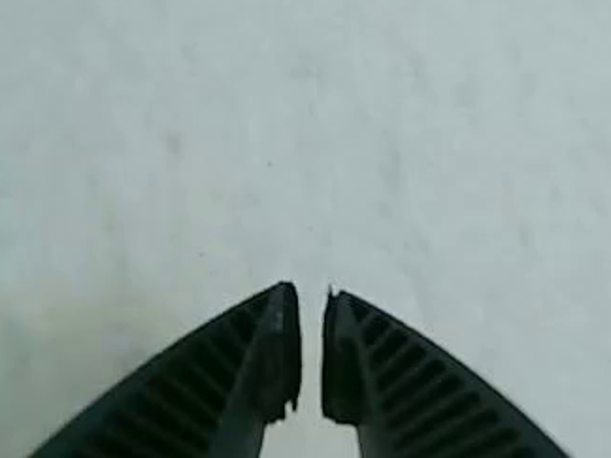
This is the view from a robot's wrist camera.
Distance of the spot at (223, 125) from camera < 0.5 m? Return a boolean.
true

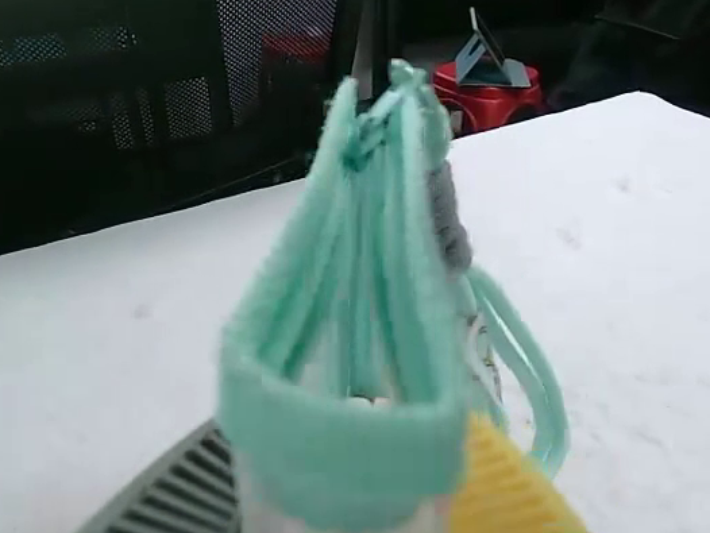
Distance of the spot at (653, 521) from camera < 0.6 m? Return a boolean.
true

